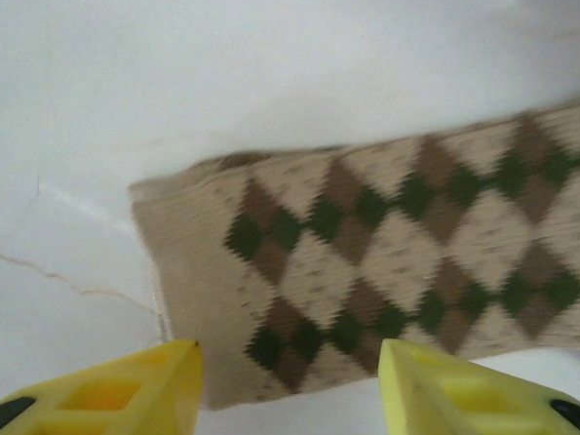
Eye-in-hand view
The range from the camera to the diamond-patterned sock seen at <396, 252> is 12 centimetres.
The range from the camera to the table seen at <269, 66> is 12 centimetres.
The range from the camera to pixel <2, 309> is 14 centimetres.
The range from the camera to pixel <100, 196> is 13 centimetres.
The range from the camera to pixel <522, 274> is 12 centimetres.
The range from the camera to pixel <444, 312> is 13 centimetres.
